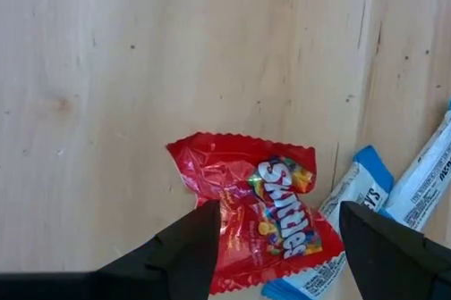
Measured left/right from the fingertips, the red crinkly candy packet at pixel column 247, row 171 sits 0.5 inches to the left.
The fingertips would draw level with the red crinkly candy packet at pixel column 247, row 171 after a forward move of 0.5 inches.
